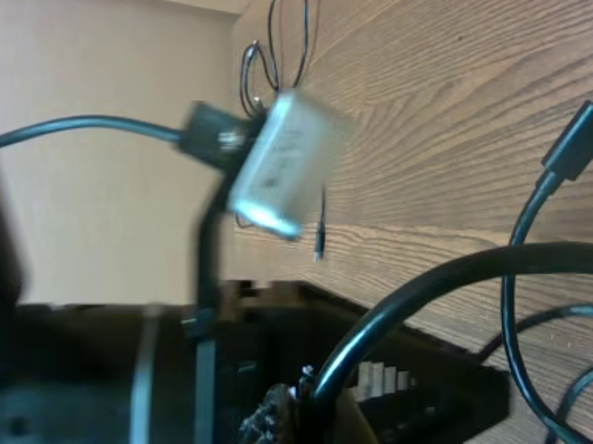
(1) What's the distance from my viewpoint to the spot at pixel (445, 223)?
Solution: Depth: 41 centimetres.
(2) which one is more distant the spot at pixel (121, 212) or the spot at pixel (587, 336)
Solution: The spot at pixel (121, 212) is the farther one.
(3) Is the spot at pixel (223, 96) nearer the camera than the spot at pixel (455, 353), or is it the reverse?
Solution: It's the spot at pixel (455, 353).
(4) From the camera, how far is the spot at pixel (404, 237)?
Solution: I'd estimate 46 centimetres.
